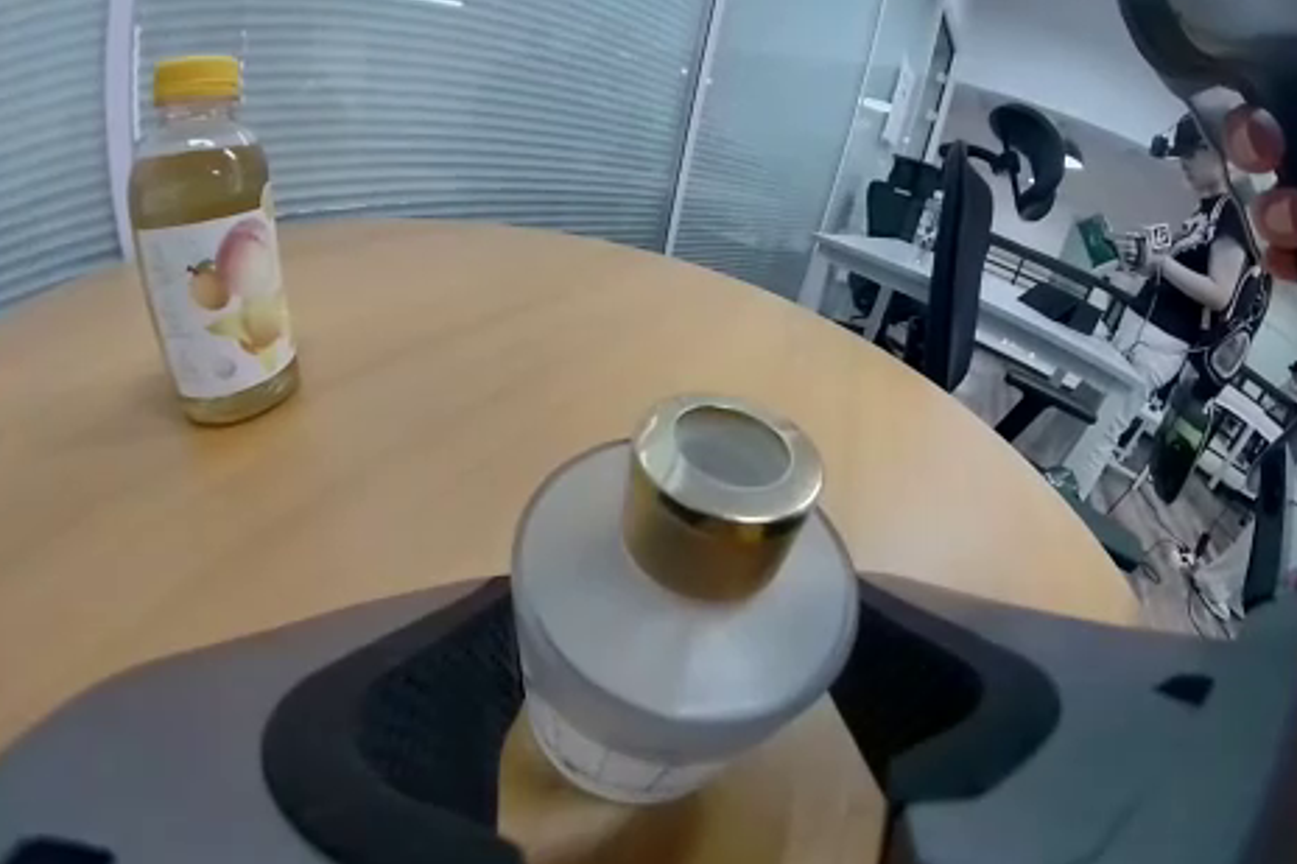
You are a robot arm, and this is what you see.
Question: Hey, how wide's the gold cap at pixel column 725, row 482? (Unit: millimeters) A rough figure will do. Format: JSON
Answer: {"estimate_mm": 24}

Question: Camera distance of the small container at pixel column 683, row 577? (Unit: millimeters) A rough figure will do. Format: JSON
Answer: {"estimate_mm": 56}

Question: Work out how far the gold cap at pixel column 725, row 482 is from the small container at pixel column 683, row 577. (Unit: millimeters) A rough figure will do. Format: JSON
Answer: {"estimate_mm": 15}

